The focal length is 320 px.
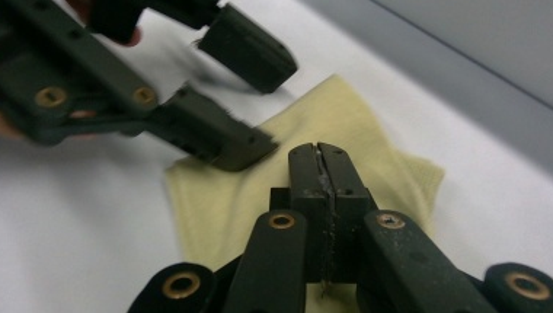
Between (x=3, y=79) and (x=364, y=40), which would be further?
(x=364, y=40)

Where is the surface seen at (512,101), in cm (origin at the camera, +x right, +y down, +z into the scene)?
(10.6, -2.5, 13.6)

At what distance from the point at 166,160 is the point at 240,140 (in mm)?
46

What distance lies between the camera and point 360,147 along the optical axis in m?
0.100

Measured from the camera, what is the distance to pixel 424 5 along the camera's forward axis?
150 millimetres

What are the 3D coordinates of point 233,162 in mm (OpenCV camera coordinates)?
(-15, 2, 114)

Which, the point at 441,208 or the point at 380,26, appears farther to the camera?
the point at 380,26

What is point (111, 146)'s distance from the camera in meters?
0.150

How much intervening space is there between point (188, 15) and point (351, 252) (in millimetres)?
116

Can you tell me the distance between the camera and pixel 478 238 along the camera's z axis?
110mm

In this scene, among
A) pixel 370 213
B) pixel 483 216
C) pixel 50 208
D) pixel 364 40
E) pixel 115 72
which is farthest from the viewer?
pixel 364 40

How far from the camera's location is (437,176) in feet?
0.392

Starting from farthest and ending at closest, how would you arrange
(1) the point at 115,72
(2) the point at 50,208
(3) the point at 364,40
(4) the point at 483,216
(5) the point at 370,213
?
(3) the point at 364,40, (2) the point at 50,208, (4) the point at 483,216, (1) the point at 115,72, (5) the point at 370,213

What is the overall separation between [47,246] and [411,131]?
0.515ft

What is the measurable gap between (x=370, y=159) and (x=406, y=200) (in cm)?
1.6

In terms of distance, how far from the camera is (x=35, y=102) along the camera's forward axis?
0.078 m

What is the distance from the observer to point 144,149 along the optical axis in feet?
0.483

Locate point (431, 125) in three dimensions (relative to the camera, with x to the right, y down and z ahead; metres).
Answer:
(0.068, -0.013, 0.135)

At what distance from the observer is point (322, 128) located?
105 mm

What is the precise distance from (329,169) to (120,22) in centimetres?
11.2

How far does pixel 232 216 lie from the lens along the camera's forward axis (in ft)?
0.338

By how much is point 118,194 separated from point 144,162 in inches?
0.68
